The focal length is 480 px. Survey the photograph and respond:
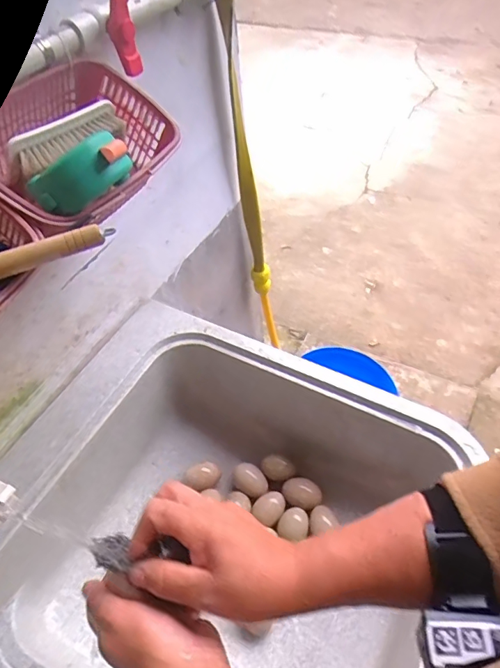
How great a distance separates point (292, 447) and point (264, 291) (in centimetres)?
46.9

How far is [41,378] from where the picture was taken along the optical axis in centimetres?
65.8

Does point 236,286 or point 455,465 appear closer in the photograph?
point 455,465

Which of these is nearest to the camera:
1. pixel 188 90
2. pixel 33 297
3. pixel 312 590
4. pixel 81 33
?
pixel 312 590

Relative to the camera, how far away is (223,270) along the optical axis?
1.02m

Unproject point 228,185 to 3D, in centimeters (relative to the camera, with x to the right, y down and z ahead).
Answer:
(-4.3, -28.9, 93.5)

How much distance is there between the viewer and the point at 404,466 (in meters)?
0.69

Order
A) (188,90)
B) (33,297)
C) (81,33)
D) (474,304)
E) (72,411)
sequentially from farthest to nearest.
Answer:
1. (474,304)
2. (188,90)
3. (72,411)
4. (33,297)
5. (81,33)

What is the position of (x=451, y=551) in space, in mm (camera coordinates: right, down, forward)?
(131, 142, 311)

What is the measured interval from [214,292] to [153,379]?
0.28 metres

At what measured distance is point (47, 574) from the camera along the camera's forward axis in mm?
663

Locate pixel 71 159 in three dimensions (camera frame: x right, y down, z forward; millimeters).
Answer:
(-154, -150, 412)

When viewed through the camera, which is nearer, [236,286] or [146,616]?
[146,616]

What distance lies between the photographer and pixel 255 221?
102.6cm

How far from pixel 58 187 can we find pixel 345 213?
2260 millimetres

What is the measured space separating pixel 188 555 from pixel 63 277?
0.42 metres

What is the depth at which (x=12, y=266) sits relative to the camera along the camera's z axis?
373 millimetres

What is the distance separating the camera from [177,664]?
1.027 ft

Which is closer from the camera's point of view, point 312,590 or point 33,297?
point 312,590

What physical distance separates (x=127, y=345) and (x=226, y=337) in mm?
153

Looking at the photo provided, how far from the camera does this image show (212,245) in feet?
3.12

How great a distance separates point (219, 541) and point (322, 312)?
1734 millimetres

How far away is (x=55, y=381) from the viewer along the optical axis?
0.68 metres
